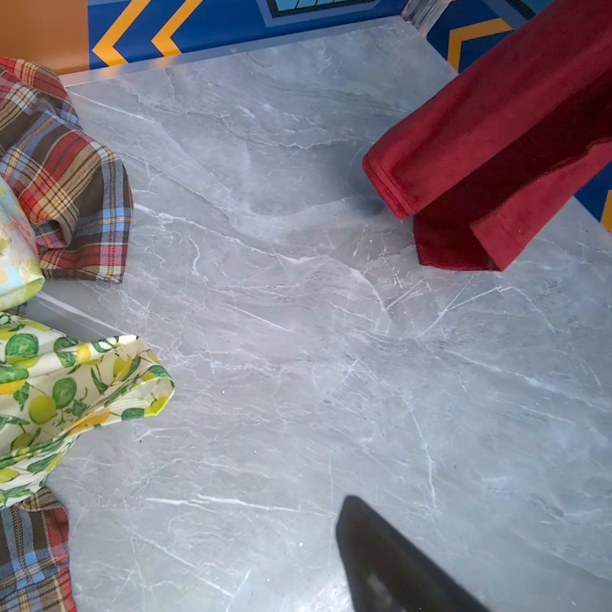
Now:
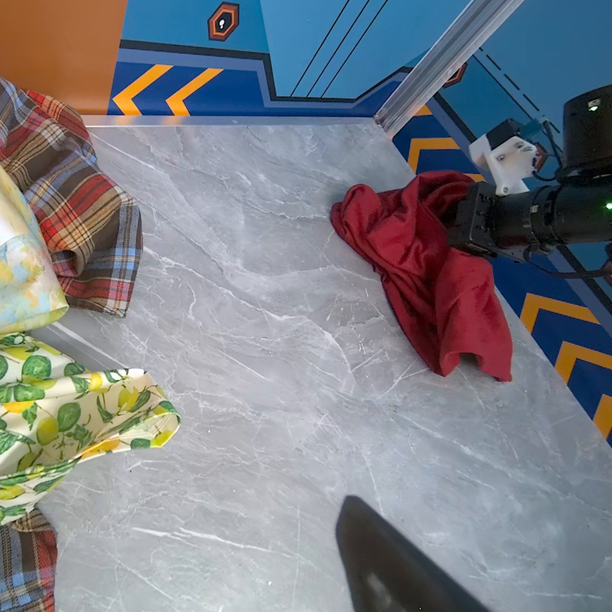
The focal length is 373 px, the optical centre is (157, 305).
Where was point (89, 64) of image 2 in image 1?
[58, 15]
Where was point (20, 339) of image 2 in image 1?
[5, 319]
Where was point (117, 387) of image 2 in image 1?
[110, 357]
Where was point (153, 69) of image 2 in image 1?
[131, 6]
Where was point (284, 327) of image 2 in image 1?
[303, 270]
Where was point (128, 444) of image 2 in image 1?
[119, 415]
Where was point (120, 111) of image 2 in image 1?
[102, 63]
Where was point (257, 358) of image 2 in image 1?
[273, 308]
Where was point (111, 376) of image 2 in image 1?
[100, 346]
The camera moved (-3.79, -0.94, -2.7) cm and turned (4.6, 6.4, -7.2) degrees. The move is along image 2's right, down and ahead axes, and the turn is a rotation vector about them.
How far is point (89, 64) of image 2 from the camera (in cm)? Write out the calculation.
Match in image 1: (58, 15)
Lens distortion: small, but non-square pixels can throw off triangulation
Estimated depth ≈ 45.9 cm
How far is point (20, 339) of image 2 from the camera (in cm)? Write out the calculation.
Match in image 1: (5, 319)
Lens distortion: small
Without the rotation = (5, 319) rotated by (-4.6, -6.4, 7.2) degrees = (-49, 328)
Shift in x = -49 - 20 = -69 px
Pixels from centre = -49 - 157 = -206 px
Depth = (focal length × move right - pixels from centre × move ahead) / shift = (373 × (-3.79) - (-206) × (-2.7)) / (-69) = (-1413.67 - 556.2) / (-69) = -1969.87 / (-69) = 28.5 cm
